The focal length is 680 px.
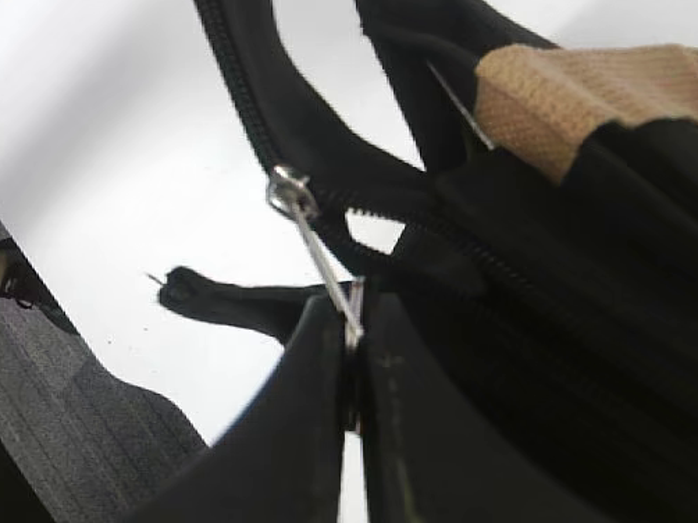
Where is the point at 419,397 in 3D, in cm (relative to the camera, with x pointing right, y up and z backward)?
(0.9, -1.7, -8.6)

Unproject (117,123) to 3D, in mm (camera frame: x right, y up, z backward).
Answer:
(-141, 85, -416)

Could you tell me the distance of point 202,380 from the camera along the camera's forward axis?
392mm

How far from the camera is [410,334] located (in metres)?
0.102

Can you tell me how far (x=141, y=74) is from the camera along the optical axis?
40.9 cm

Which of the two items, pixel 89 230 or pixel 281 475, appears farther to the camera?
pixel 89 230

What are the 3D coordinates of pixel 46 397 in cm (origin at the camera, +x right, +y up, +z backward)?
(-61.4, -27.3, -143.7)

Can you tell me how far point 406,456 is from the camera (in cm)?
7.4

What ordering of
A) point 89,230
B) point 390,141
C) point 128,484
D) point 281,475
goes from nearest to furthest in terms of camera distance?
point 281,475 → point 390,141 → point 89,230 → point 128,484

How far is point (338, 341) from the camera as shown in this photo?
0.100 m

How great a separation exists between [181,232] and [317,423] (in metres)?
0.330

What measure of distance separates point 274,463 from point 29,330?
1.541 metres

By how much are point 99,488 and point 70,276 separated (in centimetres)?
108.1

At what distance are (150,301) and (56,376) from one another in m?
1.149

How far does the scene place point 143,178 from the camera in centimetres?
40.7

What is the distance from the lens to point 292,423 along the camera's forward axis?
3.18 inches

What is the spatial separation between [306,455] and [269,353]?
0.305 meters

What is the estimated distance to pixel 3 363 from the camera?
1.491 metres

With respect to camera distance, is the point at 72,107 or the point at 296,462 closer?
the point at 296,462

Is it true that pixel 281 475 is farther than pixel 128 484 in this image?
No

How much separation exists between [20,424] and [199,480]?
1574 millimetres

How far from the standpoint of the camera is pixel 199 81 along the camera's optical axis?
392 millimetres

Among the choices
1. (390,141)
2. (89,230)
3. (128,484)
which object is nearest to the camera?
(390,141)
